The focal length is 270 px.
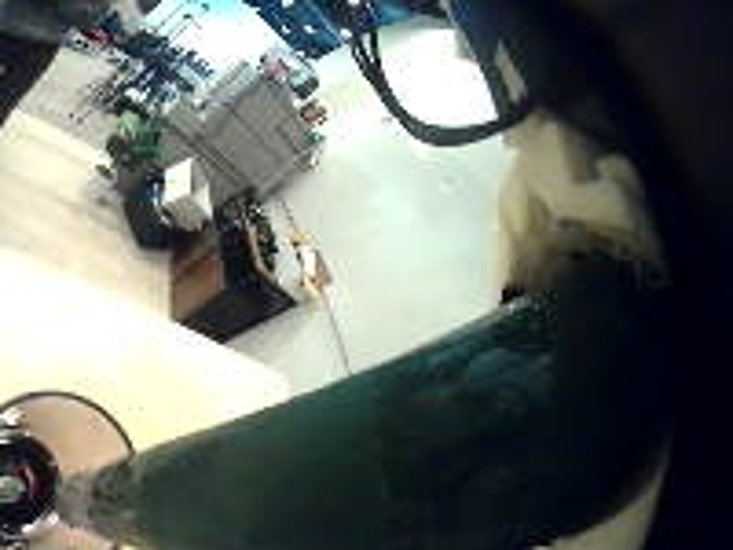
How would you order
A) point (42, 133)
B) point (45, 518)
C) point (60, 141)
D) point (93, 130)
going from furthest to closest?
point (93, 130)
point (60, 141)
point (42, 133)
point (45, 518)

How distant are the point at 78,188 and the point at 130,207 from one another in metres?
0.401

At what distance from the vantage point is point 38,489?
66 millimetres

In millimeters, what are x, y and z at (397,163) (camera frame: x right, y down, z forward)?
(283, -781, 2150)

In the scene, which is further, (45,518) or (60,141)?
(60,141)

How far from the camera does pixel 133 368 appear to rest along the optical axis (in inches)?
13.47

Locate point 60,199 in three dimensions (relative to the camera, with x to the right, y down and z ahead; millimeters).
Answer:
(-1628, -658, 987)

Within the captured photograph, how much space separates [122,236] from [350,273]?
1500mm

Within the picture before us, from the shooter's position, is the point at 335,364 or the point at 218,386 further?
the point at 335,364

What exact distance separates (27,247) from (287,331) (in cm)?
155.0

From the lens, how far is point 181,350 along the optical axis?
0.500 m

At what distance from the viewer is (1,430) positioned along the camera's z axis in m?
0.058

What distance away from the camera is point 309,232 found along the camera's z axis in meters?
2.020

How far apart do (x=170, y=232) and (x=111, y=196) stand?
1.903 ft

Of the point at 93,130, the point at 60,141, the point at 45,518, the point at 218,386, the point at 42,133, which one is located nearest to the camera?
the point at 45,518

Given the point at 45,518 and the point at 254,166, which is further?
the point at 254,166

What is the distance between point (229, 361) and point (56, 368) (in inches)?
19.37

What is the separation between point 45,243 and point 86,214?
0.459 m

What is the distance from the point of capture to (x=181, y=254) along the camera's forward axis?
173.6cm

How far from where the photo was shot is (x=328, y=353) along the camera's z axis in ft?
4.958

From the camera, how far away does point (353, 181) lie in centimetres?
216.6

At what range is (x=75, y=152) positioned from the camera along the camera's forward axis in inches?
52.15

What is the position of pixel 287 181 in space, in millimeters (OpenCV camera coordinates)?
(-589, -813, 2412)
